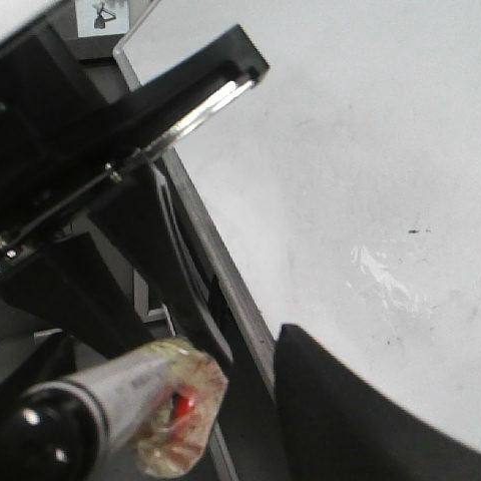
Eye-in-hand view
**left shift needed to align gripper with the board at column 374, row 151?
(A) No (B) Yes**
A

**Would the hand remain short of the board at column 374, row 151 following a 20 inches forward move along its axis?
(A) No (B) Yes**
A

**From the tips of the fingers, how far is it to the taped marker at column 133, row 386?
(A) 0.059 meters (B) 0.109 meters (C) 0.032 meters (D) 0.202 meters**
C

